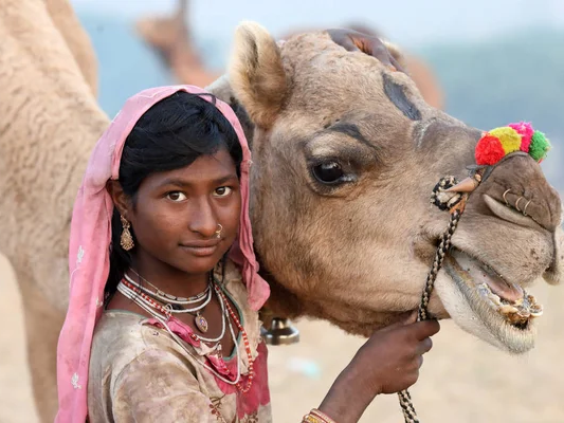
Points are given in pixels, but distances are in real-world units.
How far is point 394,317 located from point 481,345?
0.28 m

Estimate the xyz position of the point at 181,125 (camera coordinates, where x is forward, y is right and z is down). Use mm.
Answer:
(2422, -272, -233)

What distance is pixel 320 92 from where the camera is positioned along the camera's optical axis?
114 inches

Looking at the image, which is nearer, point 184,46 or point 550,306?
point 550,306

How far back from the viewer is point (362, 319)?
291cm

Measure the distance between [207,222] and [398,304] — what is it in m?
0.68

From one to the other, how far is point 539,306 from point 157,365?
104 cm

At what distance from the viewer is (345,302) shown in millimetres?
2886

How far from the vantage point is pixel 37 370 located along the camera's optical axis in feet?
14.8

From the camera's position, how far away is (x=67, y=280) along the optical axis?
3607 mm

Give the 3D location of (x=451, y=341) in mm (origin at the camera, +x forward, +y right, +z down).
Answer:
(9112, 1730, 1325)

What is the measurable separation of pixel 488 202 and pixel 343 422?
2.34ft

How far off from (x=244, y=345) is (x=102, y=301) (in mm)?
468

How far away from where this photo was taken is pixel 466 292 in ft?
8.12

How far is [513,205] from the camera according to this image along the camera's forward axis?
2368 millimetres

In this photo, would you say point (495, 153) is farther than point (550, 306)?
No

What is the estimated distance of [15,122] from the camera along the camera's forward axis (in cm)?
395

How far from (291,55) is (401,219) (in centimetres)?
77

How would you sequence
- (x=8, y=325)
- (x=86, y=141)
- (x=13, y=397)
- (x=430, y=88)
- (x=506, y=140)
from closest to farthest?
(x=506, y=140), (x=86, y=141), (x=13, y=397), (x=8, y=325), (x=430, y=88)

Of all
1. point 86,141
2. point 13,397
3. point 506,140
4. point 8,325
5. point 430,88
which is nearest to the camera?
point 506,140

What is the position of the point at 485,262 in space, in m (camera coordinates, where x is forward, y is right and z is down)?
(2.43, 0.55, 0.14)

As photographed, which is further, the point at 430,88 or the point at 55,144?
the point at 430,88

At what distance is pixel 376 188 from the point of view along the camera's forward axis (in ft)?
9.03
